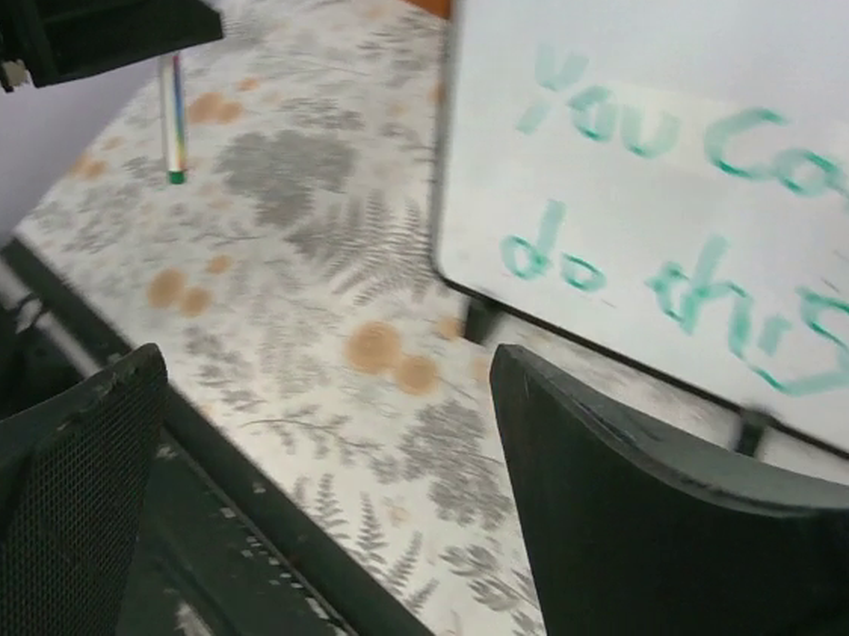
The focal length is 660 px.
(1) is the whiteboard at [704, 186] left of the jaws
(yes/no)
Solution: no
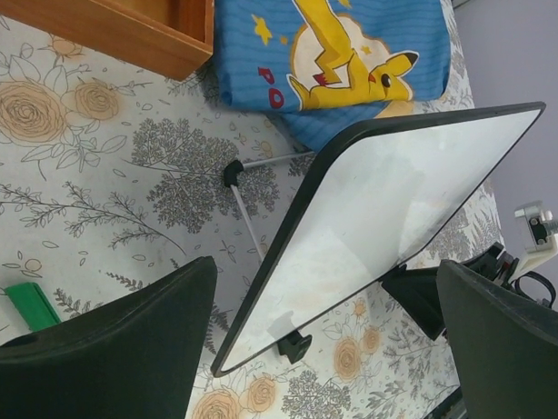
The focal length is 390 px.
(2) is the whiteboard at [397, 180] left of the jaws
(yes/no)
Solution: no
